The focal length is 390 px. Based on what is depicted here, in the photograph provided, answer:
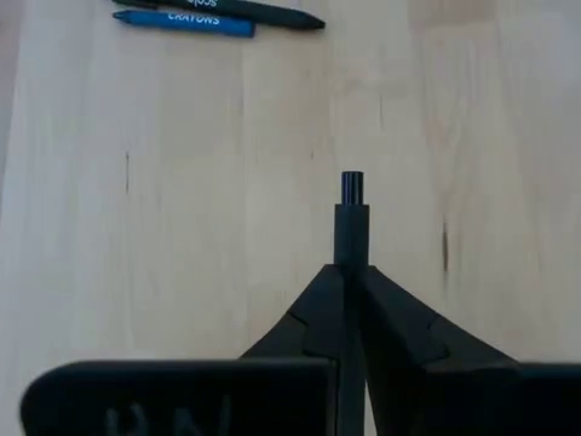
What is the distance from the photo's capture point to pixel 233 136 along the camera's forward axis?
0.704 ft

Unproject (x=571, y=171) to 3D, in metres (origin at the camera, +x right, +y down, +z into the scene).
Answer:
(0.138, -0.023, 0.183)

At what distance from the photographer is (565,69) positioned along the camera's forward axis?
0.640ft

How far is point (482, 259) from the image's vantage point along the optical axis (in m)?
0.180

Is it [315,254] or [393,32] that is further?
[393,32]

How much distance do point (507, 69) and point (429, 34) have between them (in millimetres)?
46

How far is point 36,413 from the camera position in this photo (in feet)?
0.122

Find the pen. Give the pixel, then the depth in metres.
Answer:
(354,218), 0.109 metres

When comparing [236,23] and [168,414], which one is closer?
[168,414]

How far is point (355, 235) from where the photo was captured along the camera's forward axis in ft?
0.354

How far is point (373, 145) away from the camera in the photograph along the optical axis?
0.661ft

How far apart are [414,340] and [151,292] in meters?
0.165

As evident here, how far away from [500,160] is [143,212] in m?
0.186

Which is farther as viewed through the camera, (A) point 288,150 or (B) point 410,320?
(A) point 288,150

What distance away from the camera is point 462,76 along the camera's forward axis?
7.98 inches

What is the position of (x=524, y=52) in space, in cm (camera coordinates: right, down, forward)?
(12.5, -8.8, 20.0)

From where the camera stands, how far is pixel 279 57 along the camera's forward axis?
22.1cm

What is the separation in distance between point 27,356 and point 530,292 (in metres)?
0.249
